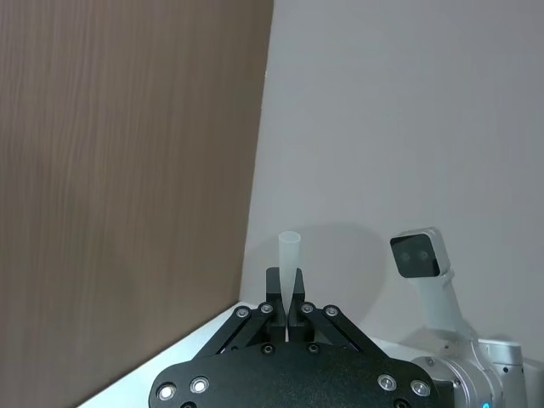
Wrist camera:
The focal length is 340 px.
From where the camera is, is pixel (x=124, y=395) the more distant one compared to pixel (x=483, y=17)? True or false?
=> false
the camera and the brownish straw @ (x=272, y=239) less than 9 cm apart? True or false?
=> can't see any brownish straw
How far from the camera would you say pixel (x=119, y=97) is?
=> 40.2 cm
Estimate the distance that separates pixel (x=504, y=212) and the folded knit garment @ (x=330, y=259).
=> no folded knit garment in view
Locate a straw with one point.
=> (x=289, y=252)
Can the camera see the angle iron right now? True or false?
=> false
